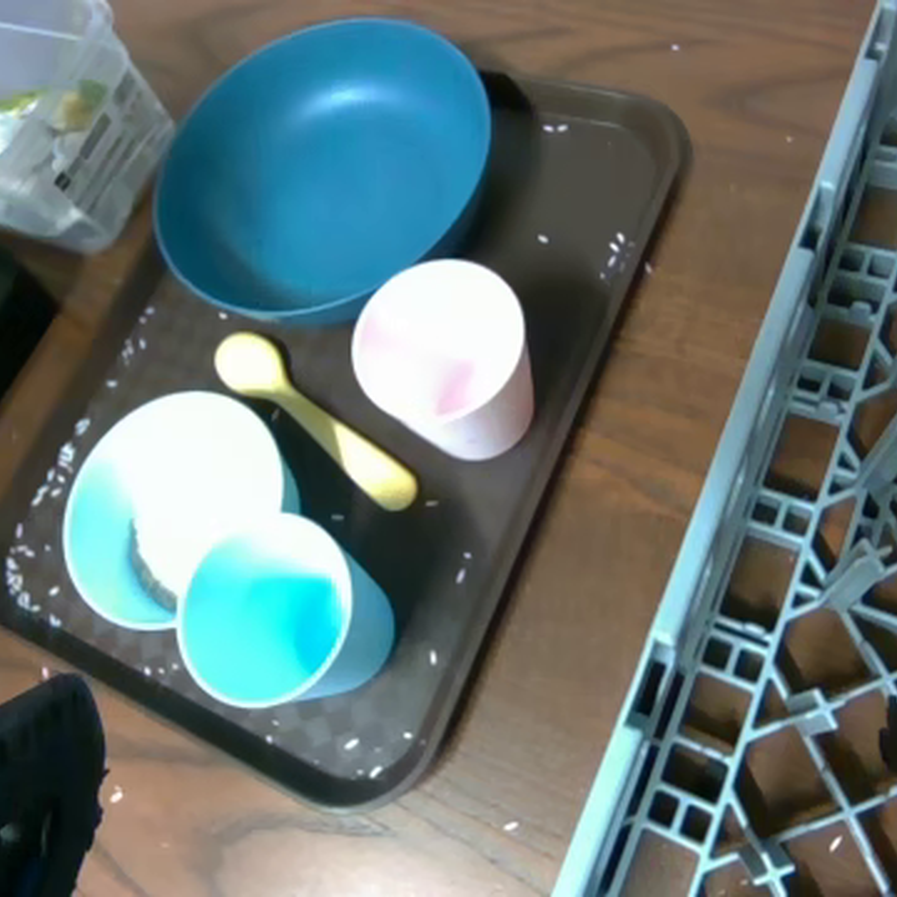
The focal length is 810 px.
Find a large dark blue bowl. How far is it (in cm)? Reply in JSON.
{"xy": [322, 175], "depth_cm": 50.5}
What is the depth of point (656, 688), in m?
0.283
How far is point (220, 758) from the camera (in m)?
0.396
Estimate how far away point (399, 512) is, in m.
0.415
